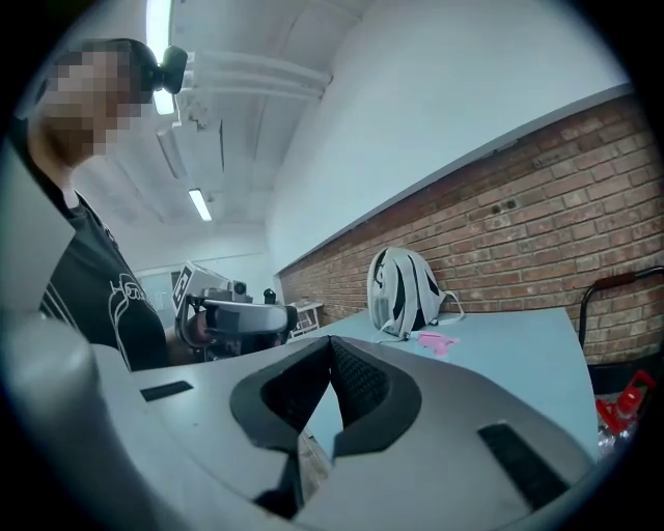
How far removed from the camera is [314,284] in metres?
2.163

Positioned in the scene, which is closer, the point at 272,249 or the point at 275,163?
the point at 275,163

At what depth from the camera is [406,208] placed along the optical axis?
850 mm

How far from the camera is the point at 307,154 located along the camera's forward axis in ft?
4.925

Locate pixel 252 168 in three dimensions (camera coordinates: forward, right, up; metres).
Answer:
(2.247, -1.352, 1.599)

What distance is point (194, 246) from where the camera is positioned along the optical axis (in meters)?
3.298

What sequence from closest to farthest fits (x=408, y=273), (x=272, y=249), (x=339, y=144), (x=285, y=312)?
(x=285, y=312) < (x=408, y=273) < (x=339, y=144) < (x=272, y=249)

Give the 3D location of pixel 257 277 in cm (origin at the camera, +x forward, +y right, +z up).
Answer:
(388.8, -197.1, -38.1)

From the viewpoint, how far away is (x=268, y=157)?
2109 millimetres

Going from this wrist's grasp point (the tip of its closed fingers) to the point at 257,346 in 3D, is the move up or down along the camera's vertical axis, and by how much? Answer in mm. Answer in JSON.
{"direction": "down", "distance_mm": 50}

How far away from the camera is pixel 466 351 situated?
1.255 feet

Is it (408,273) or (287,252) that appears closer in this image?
(408,273)

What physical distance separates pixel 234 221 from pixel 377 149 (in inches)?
167.08

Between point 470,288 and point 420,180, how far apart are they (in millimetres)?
566

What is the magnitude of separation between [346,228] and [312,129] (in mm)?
1186

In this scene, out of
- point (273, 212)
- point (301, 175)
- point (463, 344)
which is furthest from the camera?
point (273, 212)

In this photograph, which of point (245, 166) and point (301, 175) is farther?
point (245, 166)

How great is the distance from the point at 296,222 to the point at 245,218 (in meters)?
2.653

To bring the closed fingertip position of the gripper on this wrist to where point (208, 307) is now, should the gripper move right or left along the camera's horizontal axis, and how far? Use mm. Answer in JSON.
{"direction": "left", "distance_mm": 139}

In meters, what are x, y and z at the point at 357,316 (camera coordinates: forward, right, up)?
(1.102, 0.181, -0.394)

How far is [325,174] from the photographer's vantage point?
128.4cm

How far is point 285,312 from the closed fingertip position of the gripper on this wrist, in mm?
53

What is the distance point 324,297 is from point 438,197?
1639mm

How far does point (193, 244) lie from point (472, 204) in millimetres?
5080

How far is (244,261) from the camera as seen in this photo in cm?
380.7

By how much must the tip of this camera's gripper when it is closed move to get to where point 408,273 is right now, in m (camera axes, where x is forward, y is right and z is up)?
(0.532, 0.334, 0.008)

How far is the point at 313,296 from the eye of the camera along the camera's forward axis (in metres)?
2.270
